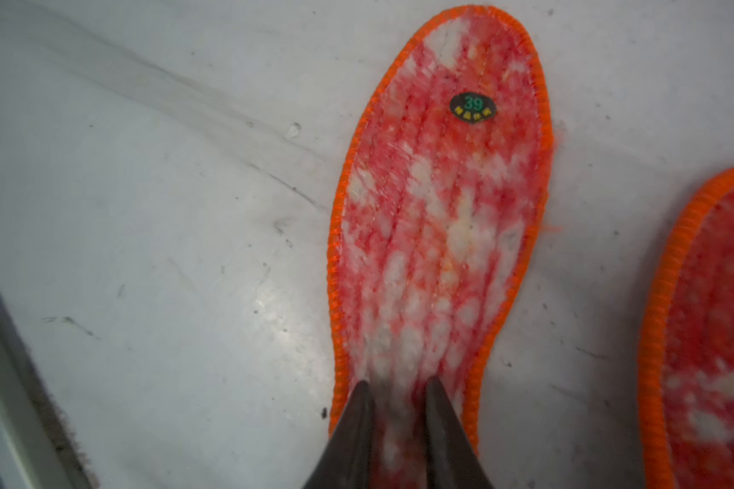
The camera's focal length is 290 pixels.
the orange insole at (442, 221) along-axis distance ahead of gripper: 1 in
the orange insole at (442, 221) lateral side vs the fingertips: Right
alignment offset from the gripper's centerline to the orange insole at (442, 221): Right 1 in, up 2 in
